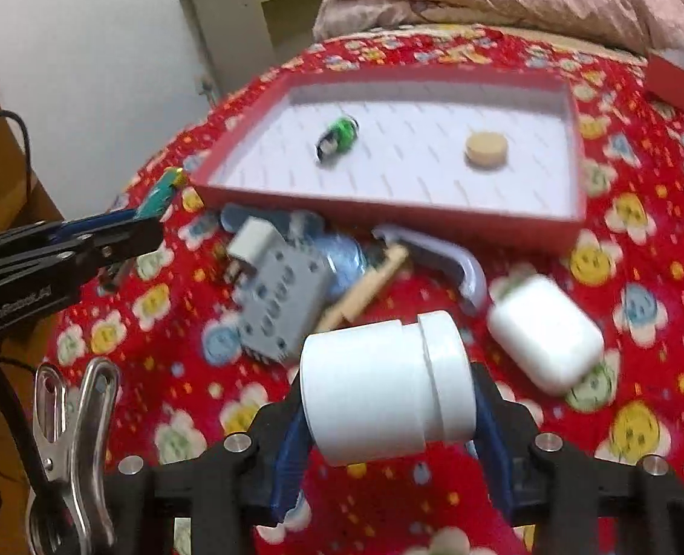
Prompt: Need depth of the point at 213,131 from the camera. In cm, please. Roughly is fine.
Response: 39

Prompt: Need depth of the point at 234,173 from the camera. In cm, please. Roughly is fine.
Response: 32

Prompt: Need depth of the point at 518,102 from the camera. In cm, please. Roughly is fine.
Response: 27

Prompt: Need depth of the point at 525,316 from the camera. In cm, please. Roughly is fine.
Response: 16

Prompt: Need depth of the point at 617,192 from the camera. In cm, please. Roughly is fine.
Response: 20

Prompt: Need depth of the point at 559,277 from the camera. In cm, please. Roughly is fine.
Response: 18

